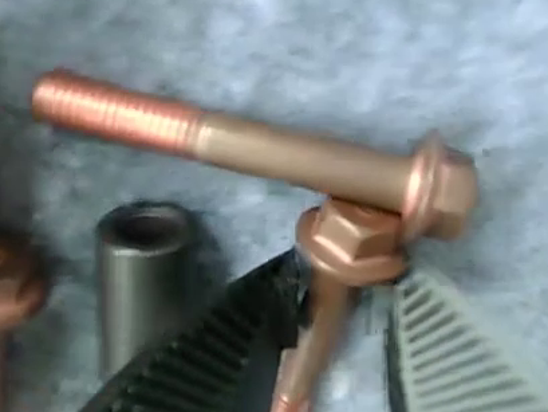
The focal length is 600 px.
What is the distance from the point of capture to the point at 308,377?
0.12m

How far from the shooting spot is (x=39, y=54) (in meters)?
0.10

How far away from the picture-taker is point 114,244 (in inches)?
4.26

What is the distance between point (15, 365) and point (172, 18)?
0.283 feet

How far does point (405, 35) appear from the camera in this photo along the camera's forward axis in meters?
0.10

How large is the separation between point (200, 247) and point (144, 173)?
18 millimetres

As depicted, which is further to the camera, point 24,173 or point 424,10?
point 24,173

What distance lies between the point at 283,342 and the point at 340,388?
0.03m

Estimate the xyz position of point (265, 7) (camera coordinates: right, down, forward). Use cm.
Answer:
(-0.1, -3.2, 9.6)

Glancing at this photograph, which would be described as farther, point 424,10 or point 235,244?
point 235,244

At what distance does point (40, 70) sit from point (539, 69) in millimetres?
84

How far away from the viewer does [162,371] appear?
0.10 m

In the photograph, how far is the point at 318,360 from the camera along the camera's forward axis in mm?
122

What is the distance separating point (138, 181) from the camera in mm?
114

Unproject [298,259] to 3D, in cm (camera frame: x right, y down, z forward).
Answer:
(0.5, 1.0, 11.6)

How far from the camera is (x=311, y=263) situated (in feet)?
0.35

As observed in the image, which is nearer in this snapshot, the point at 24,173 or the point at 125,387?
the point at 125,387

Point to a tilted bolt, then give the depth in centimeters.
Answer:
(322,326), 11.7 centimeters
